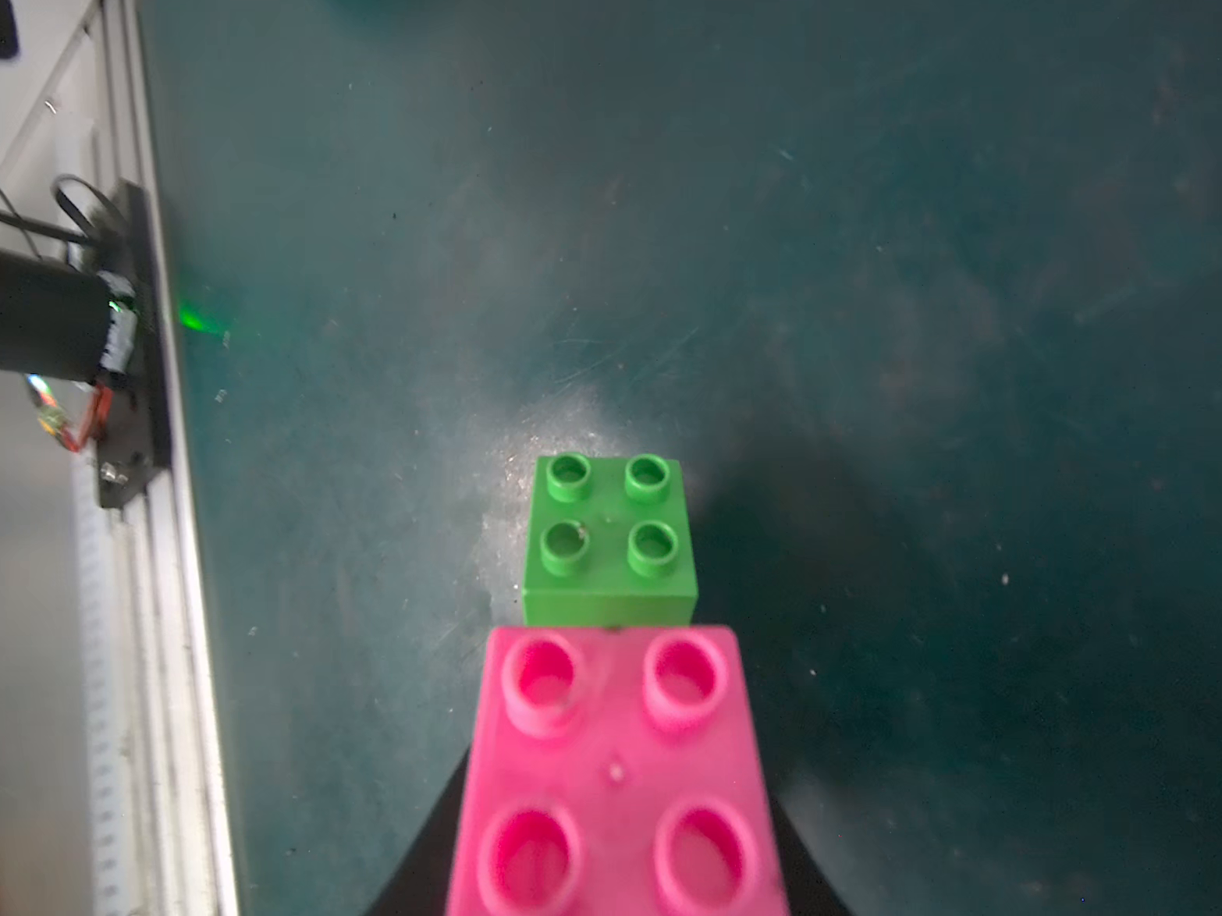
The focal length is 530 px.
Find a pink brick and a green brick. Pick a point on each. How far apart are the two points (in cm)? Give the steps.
Pink brick: pixel (613, 811), depth ≈ 6.1 cm
Green brick: pixel (608, 576), depth ≈ 8.7 cm
Offset across the image ≈ 1.9 cm
Depth offset = 8.7 − 6.1 = 2.6 cm
Total distance = √(offset across the image² + depth offset²) = √(1.9² + 2.6²) = 3.2 cm
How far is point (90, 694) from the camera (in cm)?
30.9
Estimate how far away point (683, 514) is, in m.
0.098
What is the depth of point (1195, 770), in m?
0.102
